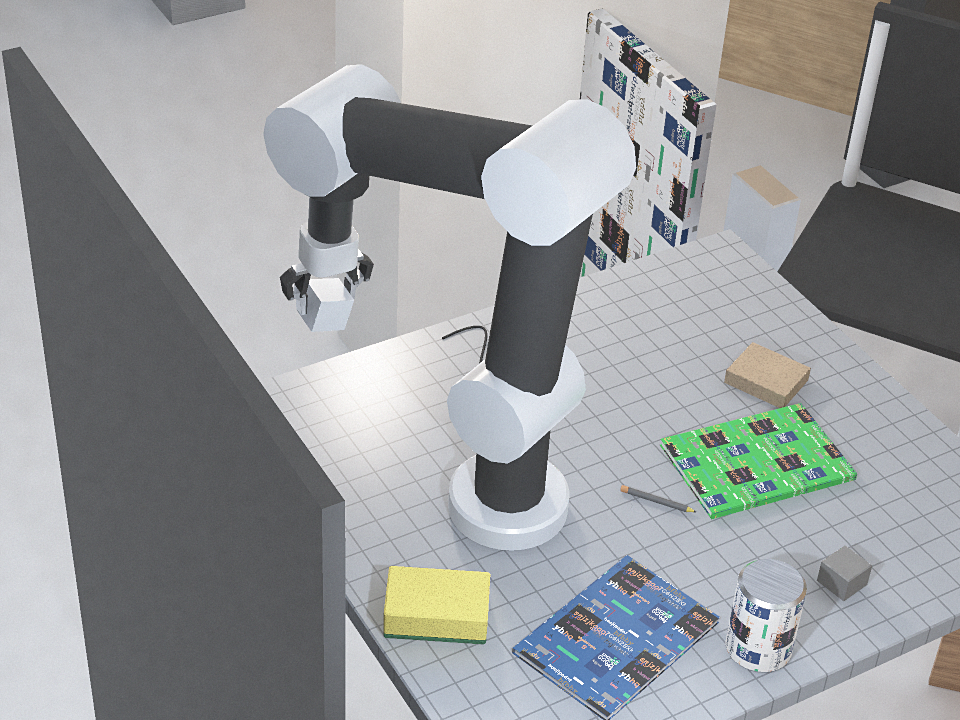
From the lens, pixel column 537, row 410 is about 2.03 metres away.
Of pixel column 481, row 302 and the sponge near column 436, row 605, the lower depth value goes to the sponge near column 436, row 605.
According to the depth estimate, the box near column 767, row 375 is 2.38 metres from the camera.
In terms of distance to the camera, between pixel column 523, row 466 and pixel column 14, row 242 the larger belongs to pixel column 14, row 242.
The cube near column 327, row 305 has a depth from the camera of 2.19 metres.
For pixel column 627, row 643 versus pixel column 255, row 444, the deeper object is pixel column 627, row 643.
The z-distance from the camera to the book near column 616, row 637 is 2.04 metres.
